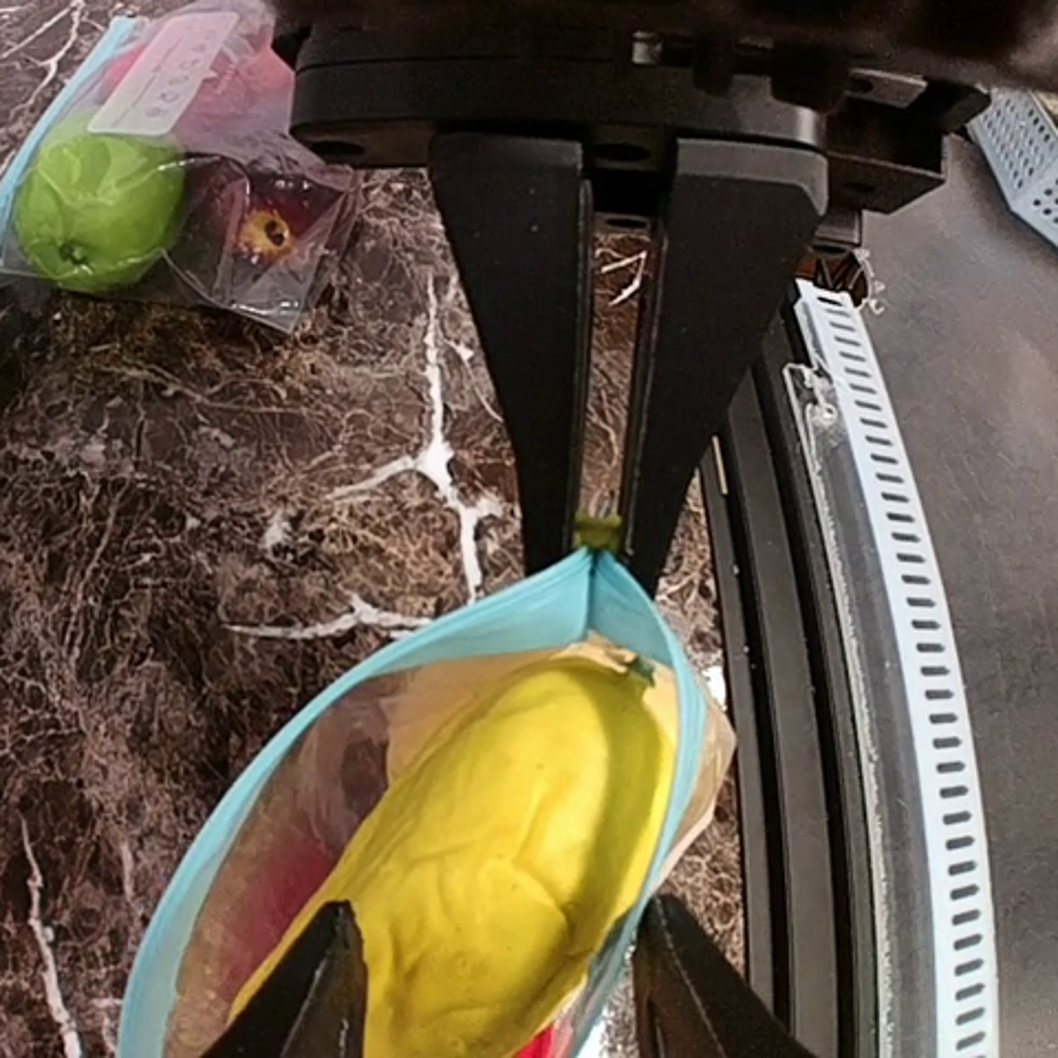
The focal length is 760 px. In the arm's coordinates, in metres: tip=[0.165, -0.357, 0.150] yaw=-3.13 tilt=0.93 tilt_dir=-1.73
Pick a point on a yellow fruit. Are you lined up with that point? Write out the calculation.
Yellow fruit: pixel (494, 865)
Spot straight below the gripper: (502, 933)
Offset right in the image ≈ -0.003 m
Offset up in the image ≈ 0.010 m
Image right, in the arm's axes = (cos(yaw), sin(yaw)) = (cos(-3.13), sin(-3.13)) = (-1.000, -0.012)
Image up, in the arm's axes = (-sin(yaw), cos(yaw)) = (0.012, -1.000)
Move = offset right × image right + offset up × image up = -0.003 × (-1.000, -0.012) + 0.010 × (0.012, -1.000) = (0.003, -0.010) m
New position = tip + move = (0.165, -0.357) + (0.003, -0.010) = (0.168, -0.367) m
Distance to move = √(0.003² + (-0.010)²) = 0.010 m
Lined up (within 0.02 m)? 0.010 < 0.02, so yes
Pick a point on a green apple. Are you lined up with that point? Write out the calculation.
Green apple: pixel (98, 197)
Spot straight below the gripper: (502, 933)
Offset right in the image ≈ -0.132 m
Offset up in the image ≈ 0.229 m
Image right, in the arm's axes = (cos(yaw), sin(yaw)) = (cos(-3.13), sin(-3.13)) = (-1.000, -0.012)
Image up, in the arm's axes = (-sin(yaw), cos(yaw)) = (0.012, -1.000)
Move = offset right × image right + offset up × image up = -0.132 × (-1.000, -0.012) + 0.229 × (0.012, -1.000) = (0.135, -0.227) m
New position = tip + move = (0.165, -0.357) + (0.135, -0.227) = (0.300, -0.584) m
Distance to move = √(0.135² + (-0.227)²) = 0.264 m
Lined up (within 0.02 m)? 0.264 ≥ 0.02, so no
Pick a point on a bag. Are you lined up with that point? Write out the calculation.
Bag: pixel (162, 186)
Spot straight below the gripper: (502, 933)
Offset right in the image ≈ -0.108 m
Offset up in the image ≈ 0.235 m
Image right, in the arm's axes = (cos(yaw), sin(yaw)) = (cos(-3.13), sin(-3.13)) = (-1.000, -0.012)
Image up, in the arm's axes = (-sin(yaw), cos(yaw)) = (0.012, -1.000)
Move = offset right × image right + offset up × image up = -0.108 × (-1.000, -0.012) + 0.235 × (0.012, -1.000) = (0.111, -0.234) m
New position = tip + move = (0.165, -0.357) + (0.111, -0.234) = (0.276, -0.591) m
Distance to move = √(0.111² + (-0.234)²) = 0.259 m
Lined up (within 0.02 m)? 0.259 ≥ 0.02, so no
